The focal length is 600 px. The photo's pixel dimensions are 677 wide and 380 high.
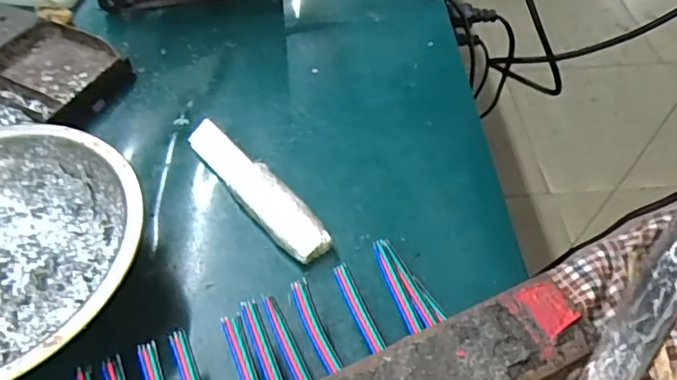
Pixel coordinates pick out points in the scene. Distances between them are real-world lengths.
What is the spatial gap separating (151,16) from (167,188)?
0.539 feet

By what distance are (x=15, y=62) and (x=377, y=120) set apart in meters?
0.21

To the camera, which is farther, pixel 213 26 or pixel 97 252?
pixel 213 26

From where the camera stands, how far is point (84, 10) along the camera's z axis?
1.329ft

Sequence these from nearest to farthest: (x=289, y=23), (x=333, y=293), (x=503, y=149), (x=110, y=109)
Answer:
(x=333, y=293) → (x=110, y=109) → (x=289, y=23) → (x=503, y=149)

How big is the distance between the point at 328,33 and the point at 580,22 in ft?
4.60

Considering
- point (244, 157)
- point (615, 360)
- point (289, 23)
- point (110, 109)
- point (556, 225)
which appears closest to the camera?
point (615, 360)

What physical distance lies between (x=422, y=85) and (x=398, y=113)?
2.9 centimetres

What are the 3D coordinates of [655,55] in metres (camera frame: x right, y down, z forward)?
(0.718, -0.305, 1.369)

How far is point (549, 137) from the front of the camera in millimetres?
1283

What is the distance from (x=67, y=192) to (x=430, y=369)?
0.602 feet

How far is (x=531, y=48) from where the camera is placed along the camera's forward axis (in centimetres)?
143.9

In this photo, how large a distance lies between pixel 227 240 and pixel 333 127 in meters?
0.09

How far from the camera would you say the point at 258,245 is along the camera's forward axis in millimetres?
271

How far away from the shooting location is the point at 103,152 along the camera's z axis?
260 millimetres

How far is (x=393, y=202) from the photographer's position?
11.22 inches

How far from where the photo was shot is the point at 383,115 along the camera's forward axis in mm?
326

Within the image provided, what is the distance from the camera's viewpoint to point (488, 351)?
0.20 meters

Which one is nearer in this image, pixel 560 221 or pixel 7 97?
pixel 7 97

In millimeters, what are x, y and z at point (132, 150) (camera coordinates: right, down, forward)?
(-107, -21, 315)

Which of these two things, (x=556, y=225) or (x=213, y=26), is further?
(x=556, y=225)

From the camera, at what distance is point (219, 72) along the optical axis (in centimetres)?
35.8

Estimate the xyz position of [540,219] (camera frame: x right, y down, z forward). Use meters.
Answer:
(0.384, 0.056, 1.149)
